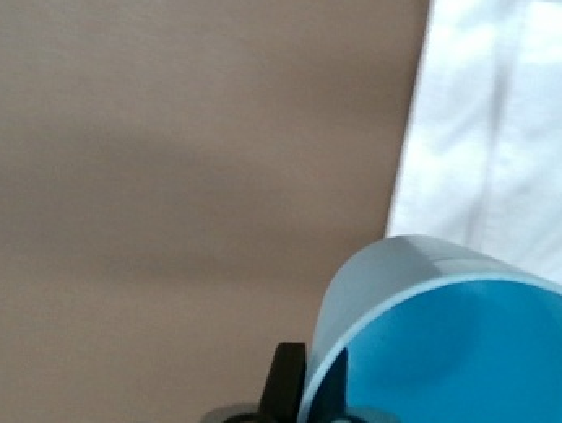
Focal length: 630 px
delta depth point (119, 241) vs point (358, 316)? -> roughly 184 millimeters
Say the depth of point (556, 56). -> roughly 285 millimeters
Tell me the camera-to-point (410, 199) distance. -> roughly 308 millimeters
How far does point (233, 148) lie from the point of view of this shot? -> roughly 307 millimeters
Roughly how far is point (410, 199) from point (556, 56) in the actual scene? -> roughly 99 millimeters
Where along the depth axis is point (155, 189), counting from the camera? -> roughly 314 millimeters
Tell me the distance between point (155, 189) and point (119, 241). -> roughly 32 millimeters
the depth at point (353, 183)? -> roughly 309 millimeters
